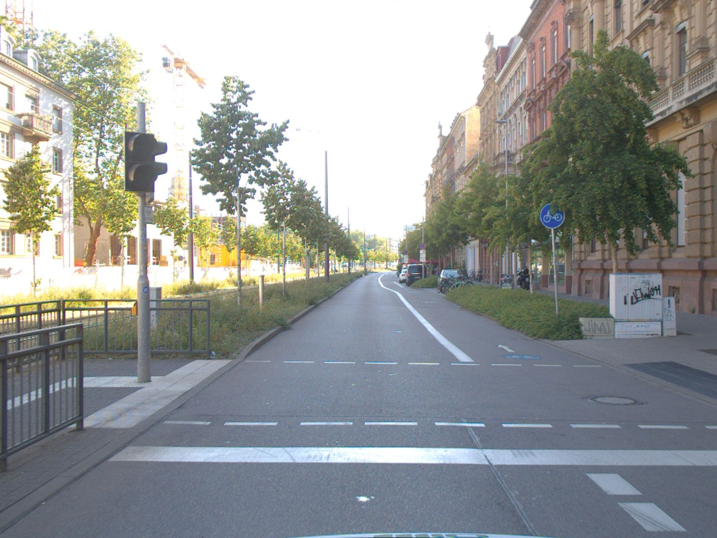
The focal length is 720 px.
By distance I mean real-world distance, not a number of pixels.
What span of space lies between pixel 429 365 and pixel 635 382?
10.8ft

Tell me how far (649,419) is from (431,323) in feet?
46.9

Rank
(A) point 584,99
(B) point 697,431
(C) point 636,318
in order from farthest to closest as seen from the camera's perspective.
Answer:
(A) point 584,99 > (C) point 636,318 > (B) point 697,431

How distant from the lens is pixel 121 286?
41.1 meters

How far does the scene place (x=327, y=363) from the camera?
12020mm

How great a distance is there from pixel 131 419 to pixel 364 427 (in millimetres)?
2319

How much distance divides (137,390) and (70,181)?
56043 millimetres

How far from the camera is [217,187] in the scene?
18.7 m

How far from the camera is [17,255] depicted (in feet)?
170

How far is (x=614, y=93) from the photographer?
58.9 ft

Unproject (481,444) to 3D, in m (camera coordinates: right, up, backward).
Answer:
(1.09, -1.50, -6.42)

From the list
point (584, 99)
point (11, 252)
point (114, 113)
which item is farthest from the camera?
point (114, 113)

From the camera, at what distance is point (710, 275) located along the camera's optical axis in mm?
22086

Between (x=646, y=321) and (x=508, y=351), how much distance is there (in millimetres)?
4567

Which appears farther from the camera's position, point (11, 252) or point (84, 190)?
point (84, 190)

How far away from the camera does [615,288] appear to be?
16821 millimetres

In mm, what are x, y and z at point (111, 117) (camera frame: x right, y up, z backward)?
(-22636, 13294, -67514)

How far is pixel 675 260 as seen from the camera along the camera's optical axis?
2466 centimetres

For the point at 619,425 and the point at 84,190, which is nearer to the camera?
the point at 619,425

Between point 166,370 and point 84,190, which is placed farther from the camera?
point 84,190

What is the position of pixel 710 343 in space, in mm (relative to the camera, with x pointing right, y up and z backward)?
(7221, -1454, -14559)

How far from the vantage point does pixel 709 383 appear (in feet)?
32.6

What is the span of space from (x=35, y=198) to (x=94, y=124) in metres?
37.7
